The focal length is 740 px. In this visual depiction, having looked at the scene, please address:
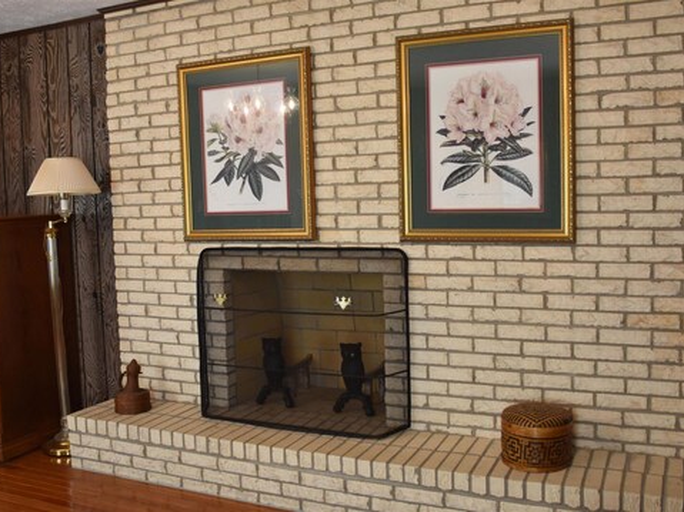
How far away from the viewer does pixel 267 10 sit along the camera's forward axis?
3642 millimetres

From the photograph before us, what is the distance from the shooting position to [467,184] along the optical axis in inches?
129

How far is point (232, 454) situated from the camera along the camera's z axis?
349cm

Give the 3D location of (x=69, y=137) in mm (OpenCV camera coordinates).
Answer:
(-1675, -728, 4536)

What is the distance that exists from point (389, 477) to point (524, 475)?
1.85 feet

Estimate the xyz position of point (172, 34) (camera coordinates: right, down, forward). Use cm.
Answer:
(-90, -118, 392)

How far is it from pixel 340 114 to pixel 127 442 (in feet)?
6.52

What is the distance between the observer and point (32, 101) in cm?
466

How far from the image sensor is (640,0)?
291 centimetres

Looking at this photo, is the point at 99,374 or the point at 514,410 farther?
the point at 99,374

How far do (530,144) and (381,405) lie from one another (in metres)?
1.46

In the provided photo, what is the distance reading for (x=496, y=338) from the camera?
326 centimetres

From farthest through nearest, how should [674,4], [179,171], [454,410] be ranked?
[179,171]
[454,410]
[674,4]

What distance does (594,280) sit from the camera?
307 centimetres

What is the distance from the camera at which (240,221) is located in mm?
3802

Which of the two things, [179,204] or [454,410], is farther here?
[179,204]

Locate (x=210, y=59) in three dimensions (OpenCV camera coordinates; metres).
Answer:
(-0.68, -1.02, 3.81)

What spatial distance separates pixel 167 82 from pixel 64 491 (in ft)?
7.12

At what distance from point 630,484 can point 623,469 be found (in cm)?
14

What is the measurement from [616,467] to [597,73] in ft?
5.21

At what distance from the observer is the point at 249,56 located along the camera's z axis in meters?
3.68

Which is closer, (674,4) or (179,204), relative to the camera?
(674,4)

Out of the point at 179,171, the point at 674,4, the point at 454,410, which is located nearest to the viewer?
the point at 674,4
